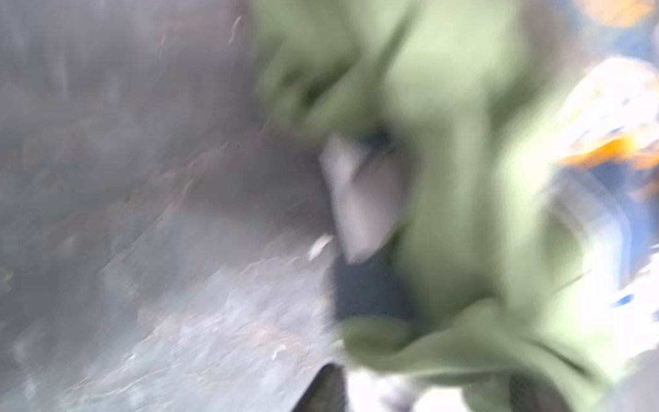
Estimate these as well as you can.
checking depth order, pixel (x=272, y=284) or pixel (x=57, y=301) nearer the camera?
Pixel (x=57, y=301)
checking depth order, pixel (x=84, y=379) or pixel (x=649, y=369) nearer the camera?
Pixel (x=84, y=379)
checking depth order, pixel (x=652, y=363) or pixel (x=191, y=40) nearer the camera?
Pixel (x=191, y=40)
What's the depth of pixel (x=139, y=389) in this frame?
16 centimeters
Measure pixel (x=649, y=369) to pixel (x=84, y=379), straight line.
32 centimeters
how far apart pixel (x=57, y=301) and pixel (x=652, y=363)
34 centimeters
